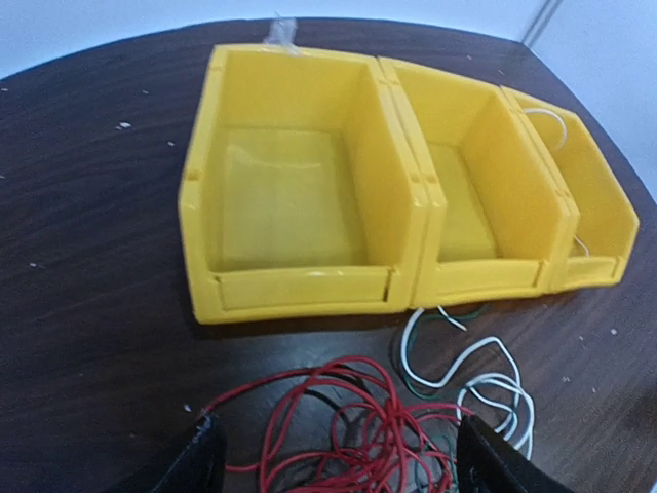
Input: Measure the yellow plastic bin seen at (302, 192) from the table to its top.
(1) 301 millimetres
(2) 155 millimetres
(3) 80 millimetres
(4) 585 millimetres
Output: 3
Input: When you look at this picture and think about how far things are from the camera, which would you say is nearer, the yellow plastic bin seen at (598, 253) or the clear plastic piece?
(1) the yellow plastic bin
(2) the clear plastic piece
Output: 2
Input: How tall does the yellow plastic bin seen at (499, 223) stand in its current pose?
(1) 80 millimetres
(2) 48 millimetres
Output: 1
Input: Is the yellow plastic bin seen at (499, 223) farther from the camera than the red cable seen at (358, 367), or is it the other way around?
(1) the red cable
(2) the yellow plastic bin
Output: 2
